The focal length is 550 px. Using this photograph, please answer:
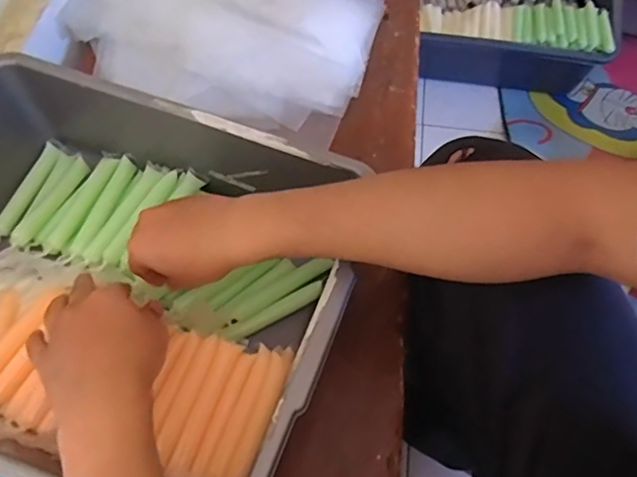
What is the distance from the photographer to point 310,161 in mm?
477

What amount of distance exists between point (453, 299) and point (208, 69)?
0.409 metres

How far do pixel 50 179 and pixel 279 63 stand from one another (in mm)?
281

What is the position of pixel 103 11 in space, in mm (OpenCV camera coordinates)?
(-270, -288, 696)

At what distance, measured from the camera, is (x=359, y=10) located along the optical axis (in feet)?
2.273

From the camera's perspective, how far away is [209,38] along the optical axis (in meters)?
0.669

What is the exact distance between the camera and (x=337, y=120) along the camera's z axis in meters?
0.639

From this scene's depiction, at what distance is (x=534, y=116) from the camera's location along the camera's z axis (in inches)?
40.15

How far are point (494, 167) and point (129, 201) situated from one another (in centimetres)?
36.6

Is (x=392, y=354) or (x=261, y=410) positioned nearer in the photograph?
(x=261, y=410)

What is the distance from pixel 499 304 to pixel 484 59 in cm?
68.9

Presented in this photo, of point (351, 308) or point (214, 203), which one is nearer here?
point (214, 203)

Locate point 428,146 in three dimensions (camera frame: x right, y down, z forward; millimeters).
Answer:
(207, -174, 1008)

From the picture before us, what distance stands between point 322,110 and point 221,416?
359mm

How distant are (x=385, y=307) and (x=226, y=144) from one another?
0.706ft

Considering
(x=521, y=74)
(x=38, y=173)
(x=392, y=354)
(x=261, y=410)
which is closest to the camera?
(x=261, y=410)

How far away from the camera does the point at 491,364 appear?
1.453 feet

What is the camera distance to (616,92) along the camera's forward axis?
3.469 feet

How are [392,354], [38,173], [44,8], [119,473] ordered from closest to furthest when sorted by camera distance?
[119,473], [392,354], [38,173], [44,8]

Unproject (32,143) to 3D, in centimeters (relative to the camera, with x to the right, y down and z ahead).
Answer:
(-29.6, -10.1, 59.2)

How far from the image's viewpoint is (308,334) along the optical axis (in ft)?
1.331

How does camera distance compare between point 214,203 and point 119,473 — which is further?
point 214,203

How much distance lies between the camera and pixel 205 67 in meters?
0.657
